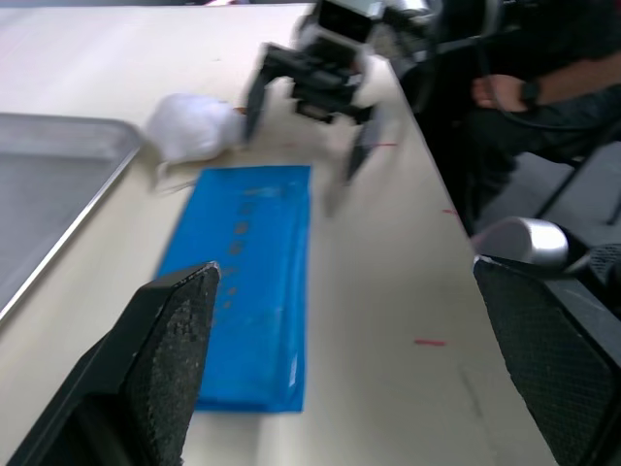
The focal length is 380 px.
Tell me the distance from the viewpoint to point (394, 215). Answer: 0.274 m
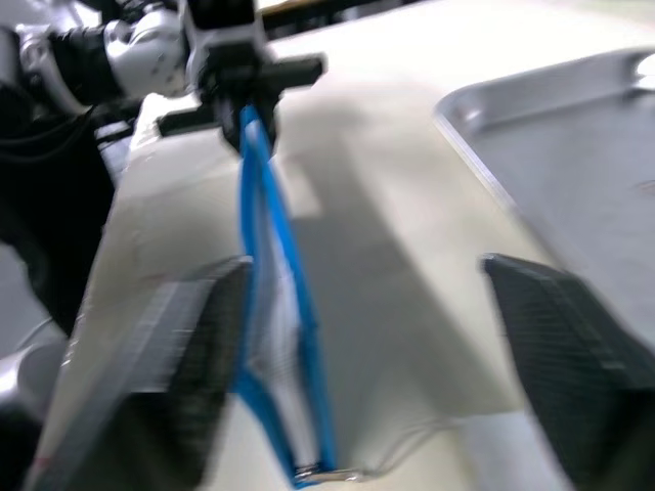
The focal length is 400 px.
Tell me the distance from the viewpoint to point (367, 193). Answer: 0.286 m
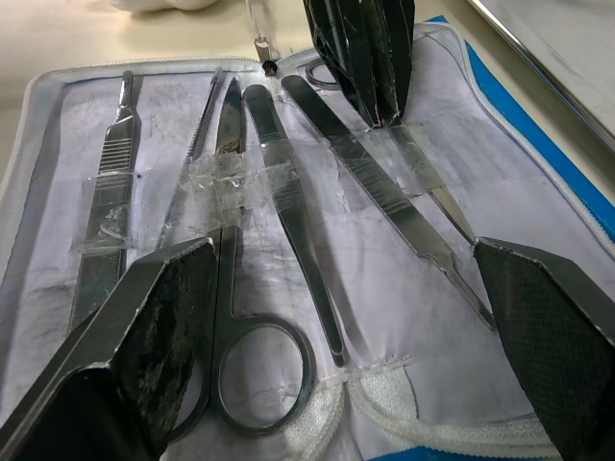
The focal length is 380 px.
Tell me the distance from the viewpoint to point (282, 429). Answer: 0.076 m
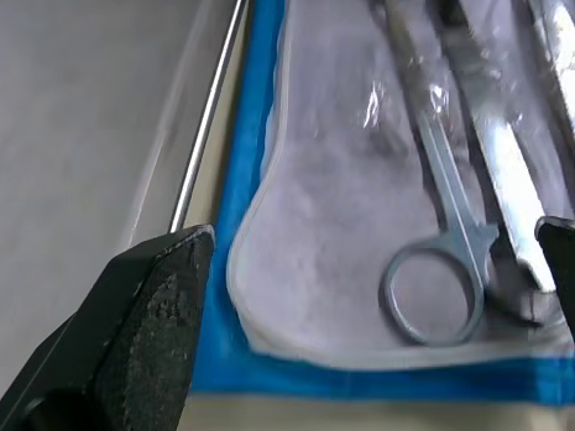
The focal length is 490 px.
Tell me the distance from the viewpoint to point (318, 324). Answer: 0.122 m
